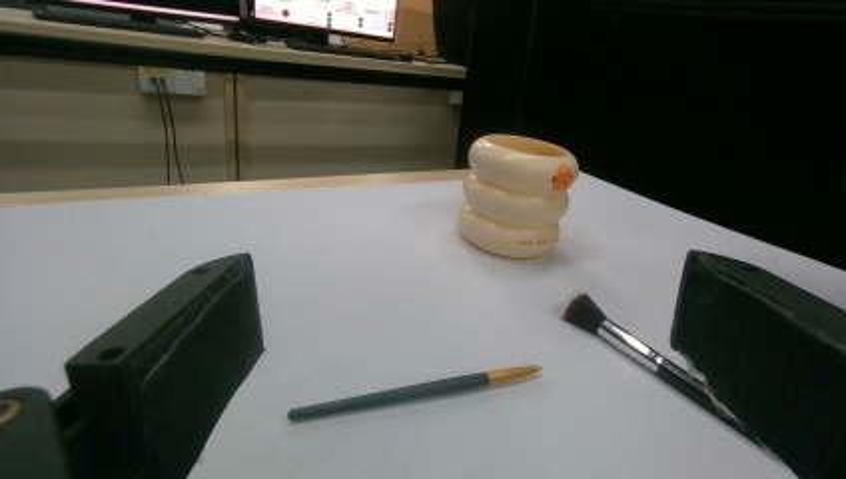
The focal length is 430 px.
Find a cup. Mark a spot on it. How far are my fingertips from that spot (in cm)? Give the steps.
Where the fingertips would meet: at (462, 264), depth ≈ 11.2 cm
Cup: at (517, 196), depth ≈ 37.8 cm
Ahead = object depth − fingertip depth = 37.8 − 11.2 = 26.6 cm
Right of the fingertips ≈ 7.4 cm
Down from the fingertips ≈ -4.4 cm
Straight-line distance = √(ahead² + right² + down²) = √(26.6² + 7.4² + (-4.4)²) = 28.0 cm
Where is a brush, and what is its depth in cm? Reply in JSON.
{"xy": [641, 350], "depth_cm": 28.5}
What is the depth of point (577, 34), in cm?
137.5
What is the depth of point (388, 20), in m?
1.909
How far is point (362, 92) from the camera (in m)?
1.668
